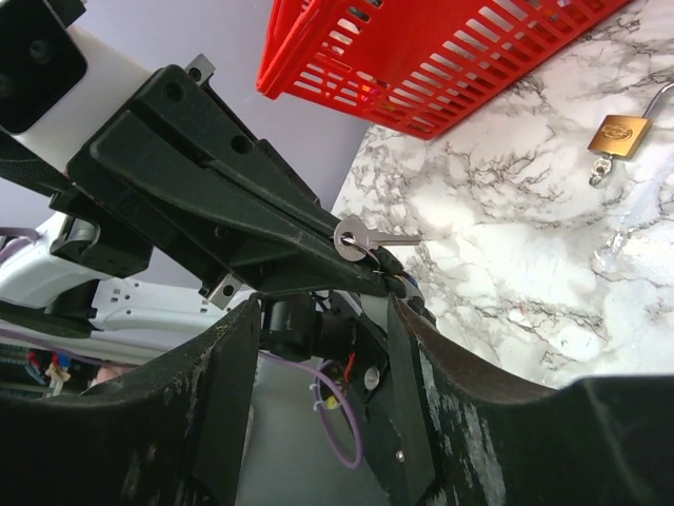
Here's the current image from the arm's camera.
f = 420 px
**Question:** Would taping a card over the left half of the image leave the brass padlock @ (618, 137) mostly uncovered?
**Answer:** Yes

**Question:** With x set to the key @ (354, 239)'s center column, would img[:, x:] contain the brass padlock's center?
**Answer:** Yes

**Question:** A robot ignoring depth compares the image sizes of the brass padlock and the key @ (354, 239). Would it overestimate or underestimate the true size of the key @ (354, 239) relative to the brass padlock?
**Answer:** Overestimate

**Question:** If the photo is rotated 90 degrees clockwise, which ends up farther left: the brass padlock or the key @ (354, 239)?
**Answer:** The key

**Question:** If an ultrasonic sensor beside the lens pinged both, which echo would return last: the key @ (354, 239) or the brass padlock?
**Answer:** The brass padlock

